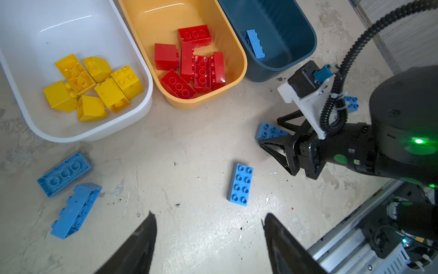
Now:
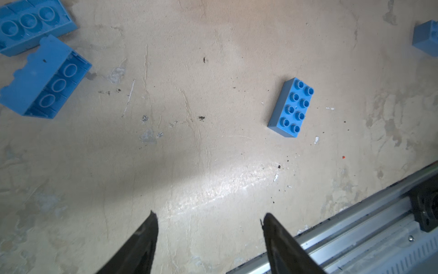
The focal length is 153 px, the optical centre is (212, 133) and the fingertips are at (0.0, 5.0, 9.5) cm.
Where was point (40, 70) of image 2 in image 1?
[74, 208]
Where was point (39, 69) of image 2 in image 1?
[74, 207]
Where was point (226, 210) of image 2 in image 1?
[204, 272]
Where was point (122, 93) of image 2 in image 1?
[122, 201]
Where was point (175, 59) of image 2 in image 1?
[155, 169]
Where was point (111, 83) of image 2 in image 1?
[114, 196]
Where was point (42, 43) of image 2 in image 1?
[75, 190]
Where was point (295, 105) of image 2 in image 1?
[241, 183]
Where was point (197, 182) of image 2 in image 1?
[179, 255]
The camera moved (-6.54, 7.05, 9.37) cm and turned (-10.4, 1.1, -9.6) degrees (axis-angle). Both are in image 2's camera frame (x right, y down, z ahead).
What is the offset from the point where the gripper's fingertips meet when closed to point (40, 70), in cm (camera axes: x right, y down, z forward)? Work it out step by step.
Match in image 1: (74, 208)
Lens distortion: small, but non-square pixels can throw off triangulation
Estimated depth ≈ 12.1 cm
Right of the camera ≈ -13.6 cm
Down from the camera ≈ -4.6 cm
From the fingertips = (right, down, depth) - fingertips = (-13.6, -4.6, 12.1) - (0.0, 5.0, 9.5) = (-13.6, -9.6, 2.6) cm
Between the fingers? no
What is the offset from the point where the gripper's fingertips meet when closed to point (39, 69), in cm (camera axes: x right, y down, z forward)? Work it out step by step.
Match in image 1: (74, 207)
Lens distortion: small, but non-square pixels can throw off triangulation
Estimated depth ≈ 12.1 cm
Right of the camera ≈ -13.7 cm
Down from the camera ≈ -4.8 cm
From the fingertips = (right, down, depth) - fingertips = (-13.7, -4.8, 12.1) - (0.0, 5.0, 9.5) = (-13.7, -9.8, 2.6) cm
Between the fingers? no
